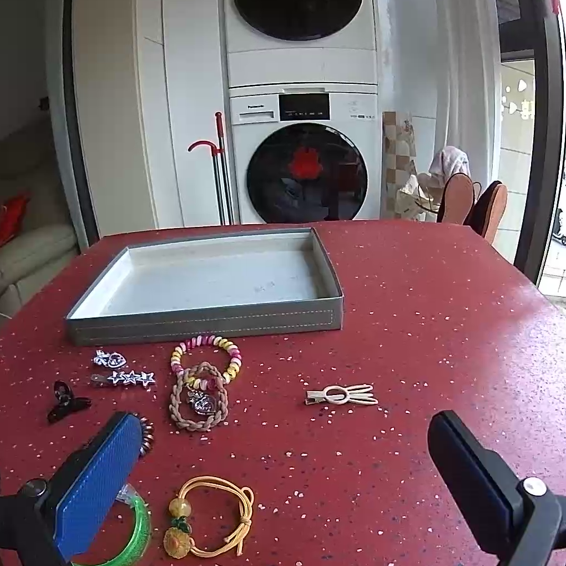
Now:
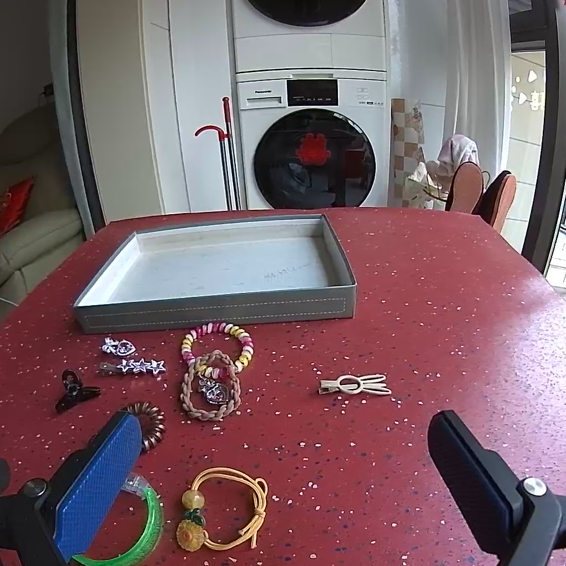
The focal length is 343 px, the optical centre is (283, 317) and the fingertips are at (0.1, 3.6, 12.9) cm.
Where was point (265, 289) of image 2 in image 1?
[254, 302]
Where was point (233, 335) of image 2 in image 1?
[221, 347]
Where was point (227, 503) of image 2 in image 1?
[214, 511]
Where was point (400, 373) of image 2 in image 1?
[387, 383]
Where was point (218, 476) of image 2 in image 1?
[205, 485]
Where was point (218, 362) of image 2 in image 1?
[207, 374]
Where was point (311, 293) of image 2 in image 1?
[299, 305]
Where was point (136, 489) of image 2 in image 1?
[124, 497]
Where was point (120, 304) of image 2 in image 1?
[111, 317]
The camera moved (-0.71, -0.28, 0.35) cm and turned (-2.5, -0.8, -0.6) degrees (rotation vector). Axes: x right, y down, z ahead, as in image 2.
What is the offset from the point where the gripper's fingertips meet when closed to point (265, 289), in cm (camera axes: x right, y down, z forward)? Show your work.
Same point in image 1: (254, 302)
Lens distortion: small
With the camera's turn undone = (254, 302) rotated by (2.5, 0.8, 0.6) degrees = (259, 287)
Disparity in x = 259 - 265 = -6 px, too small to triangulate
Estimated depth ≈ 37.1 cm
Right of the camera = (x - centre x) × depth / focal length = (265 - 283) × 37.1 / 343 = -1.9 cm
Down from the camera = (y - centre y) × depth / focal length = (289 - 317) × 37.1 / 343 = -3.0 cm
Offset = (right, down, depth) - fingertips = (-1.9, -3.0, 37.1) - (0.1, 3.6, 12.9) = (-2.0, -6.6, 24.2) cm
Between the fingers? no
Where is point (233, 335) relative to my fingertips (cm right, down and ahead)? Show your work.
Same point in image 1: (221, 347)
Lens distortion: small
With the camera's turn undone = (221, 347) rotated by (2.5, 0.8, 0.6) degrees = (226, 331)
Disparity in x = 226 - 233 = -7 px, too small to triangulate
Estimated depth ≈ 31.6 cm
Right of the camera = (x - centre x) × depth / focal length = (233 - 283) × 31.6 / 343 = -4.6 cm
Down from the camera = (y - centre y) × depth / focal length = (335 - 317) × 31.6 / 343 = 1.7 cm
Offset = (right, down, depth) - fingertips = (-4.6, 1.7, 31.6) - (0.1, 3.6, 12.9) = (-4.7, -1.9, 18.7) cm
Between the fingers? no
